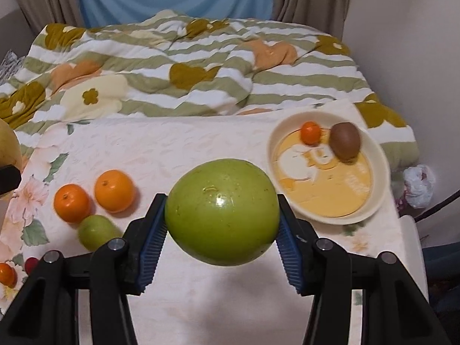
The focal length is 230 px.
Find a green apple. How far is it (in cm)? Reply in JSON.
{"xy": [222, 211], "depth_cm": 9.1}
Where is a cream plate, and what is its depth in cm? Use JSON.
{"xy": [377, 170], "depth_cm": 29.5}
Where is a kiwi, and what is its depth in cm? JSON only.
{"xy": [345, 140], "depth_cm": 31.0}
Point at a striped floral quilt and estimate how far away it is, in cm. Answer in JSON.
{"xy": [188, 74], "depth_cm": 75.0}
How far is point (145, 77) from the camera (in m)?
0.77
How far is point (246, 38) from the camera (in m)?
0.94
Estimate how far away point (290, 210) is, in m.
0.10
